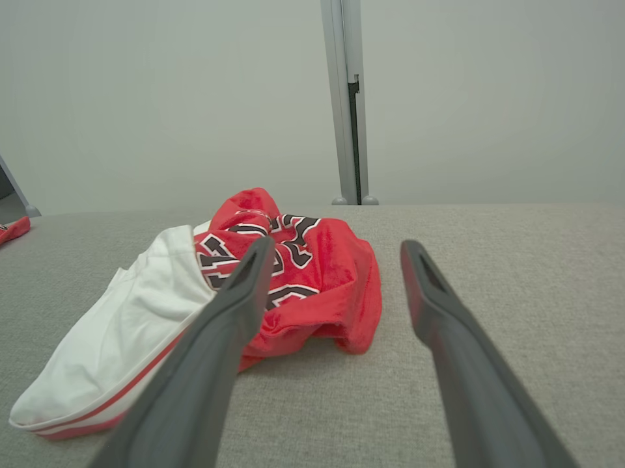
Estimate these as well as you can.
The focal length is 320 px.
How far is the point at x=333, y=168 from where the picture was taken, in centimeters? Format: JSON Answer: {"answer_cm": 70.2}
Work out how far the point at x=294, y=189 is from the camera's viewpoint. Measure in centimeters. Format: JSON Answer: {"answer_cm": 75.0}
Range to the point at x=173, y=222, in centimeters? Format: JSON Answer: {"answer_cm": 45.5}
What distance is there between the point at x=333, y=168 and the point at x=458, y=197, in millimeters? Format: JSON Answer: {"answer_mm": 279}
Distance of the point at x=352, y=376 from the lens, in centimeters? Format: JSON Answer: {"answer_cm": 20.4}
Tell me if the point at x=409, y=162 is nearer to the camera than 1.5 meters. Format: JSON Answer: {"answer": true}
